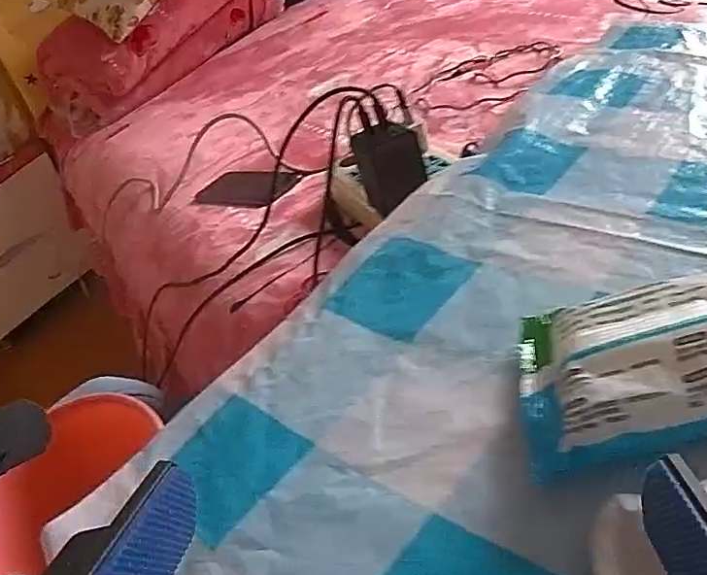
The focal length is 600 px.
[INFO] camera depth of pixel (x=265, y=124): 0.896 m
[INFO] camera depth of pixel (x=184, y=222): 0.681 m
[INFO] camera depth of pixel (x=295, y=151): 0.751 m
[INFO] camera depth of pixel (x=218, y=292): 0.533 m
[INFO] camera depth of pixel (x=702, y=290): 0.167 m
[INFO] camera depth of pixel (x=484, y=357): 0.219 m
